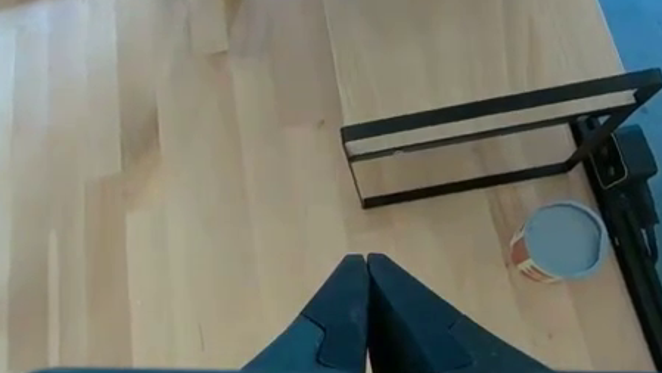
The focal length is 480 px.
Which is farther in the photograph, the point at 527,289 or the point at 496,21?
the point at 527,289

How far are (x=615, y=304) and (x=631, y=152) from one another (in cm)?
13.6

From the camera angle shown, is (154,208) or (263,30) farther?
(263,30)

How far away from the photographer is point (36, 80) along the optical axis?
58.6 cm

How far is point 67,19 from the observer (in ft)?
1.991

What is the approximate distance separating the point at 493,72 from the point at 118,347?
434mm

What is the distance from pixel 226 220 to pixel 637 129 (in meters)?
0.391

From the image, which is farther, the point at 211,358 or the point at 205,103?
the point at 205,103

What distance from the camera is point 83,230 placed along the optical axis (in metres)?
0.518

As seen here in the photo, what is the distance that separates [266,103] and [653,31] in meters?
1.309

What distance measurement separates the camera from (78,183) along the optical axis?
1.757 feet

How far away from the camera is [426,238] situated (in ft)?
1.532

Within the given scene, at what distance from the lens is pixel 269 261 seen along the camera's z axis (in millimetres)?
480

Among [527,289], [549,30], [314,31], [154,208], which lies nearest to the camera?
[549,30]

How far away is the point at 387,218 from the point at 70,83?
1.386ft

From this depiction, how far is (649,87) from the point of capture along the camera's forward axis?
302 millimetres

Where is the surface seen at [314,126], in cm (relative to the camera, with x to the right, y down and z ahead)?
(-1.8, -6.5, 51.7)

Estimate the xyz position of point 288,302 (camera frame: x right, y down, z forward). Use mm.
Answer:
(-43, 114, 466)

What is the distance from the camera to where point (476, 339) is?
66 mm

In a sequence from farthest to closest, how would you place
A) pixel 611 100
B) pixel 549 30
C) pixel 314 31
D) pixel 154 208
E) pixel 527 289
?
pixel 314 31 > pixel 154 208 > pixel 527 289 > pixel 549 30 > pixel 611 100

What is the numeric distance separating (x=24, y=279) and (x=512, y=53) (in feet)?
1.755

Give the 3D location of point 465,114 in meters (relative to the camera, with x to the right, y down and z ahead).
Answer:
(0.085, -0.046, 0.306)

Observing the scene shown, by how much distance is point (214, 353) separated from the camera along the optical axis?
18.17 inches
